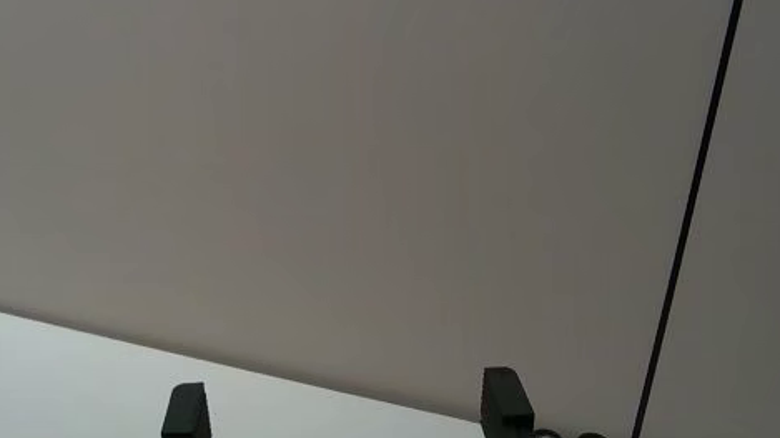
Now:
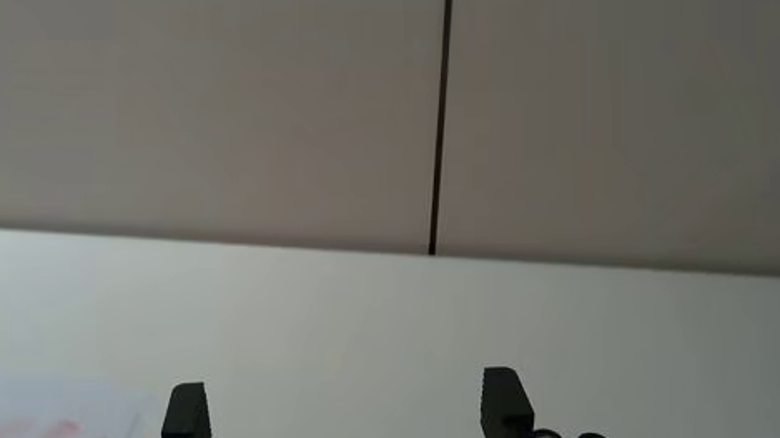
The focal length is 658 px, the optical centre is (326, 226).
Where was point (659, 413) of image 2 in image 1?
out of view
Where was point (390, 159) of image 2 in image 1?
[605, 353]
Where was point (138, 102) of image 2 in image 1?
[362, 265]
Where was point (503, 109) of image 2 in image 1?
[738, 322]
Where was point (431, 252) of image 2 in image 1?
out of view
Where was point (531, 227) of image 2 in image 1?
out of view
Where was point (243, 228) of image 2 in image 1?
[438, 396]
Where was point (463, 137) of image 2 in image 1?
[689, 343]
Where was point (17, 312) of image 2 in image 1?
out of view
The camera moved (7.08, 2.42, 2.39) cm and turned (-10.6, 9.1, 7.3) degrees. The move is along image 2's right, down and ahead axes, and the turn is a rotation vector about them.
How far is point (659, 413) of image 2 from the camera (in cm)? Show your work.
Same point in image 1: out of view, so can't triangulate
Estimated depth ~ 32.9 cm
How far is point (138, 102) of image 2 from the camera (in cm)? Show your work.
Same point in image 1: (362, 265)
Lens distortion: small
With the camera's turn undone = (362, 265) rotated by (10.6, -9.1, -7.3) degrees = (254, 145)
Disparity in x = 254 - 138 = 116 px
Pixels from centre = 254 - 326 = -72 px
Depth = (focal length * move right - pixels from centre * move ahead) / disparity = (658 * 7.08 - (-72) * 2.39) / 116 = (4658.64 - (-172.08)) / 116 = 4830.72 / 116 = 41.6 cm
